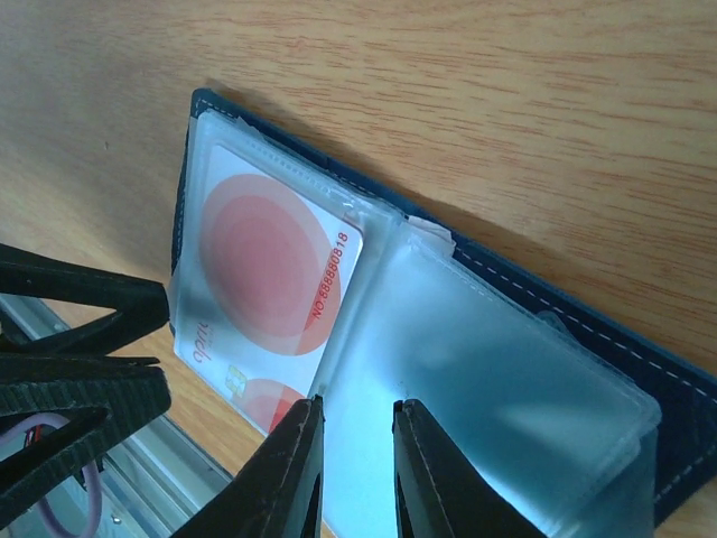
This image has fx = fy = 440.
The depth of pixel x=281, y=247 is 117 mm.
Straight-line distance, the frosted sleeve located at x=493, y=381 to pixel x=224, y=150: 91 mm.
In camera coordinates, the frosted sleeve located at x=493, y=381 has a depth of 90 mm.
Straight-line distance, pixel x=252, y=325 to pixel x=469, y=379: 69 mm.
